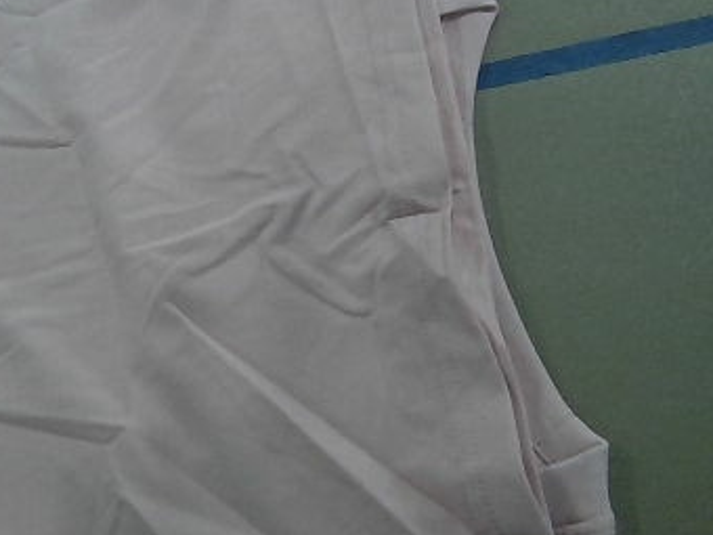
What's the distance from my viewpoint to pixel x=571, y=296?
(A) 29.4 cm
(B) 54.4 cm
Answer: (A)
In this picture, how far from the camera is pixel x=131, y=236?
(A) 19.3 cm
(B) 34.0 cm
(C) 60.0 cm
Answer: (B)
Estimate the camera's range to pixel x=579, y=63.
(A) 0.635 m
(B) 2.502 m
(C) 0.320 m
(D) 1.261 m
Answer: (C)
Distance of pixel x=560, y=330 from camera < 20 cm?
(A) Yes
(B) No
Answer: (B)
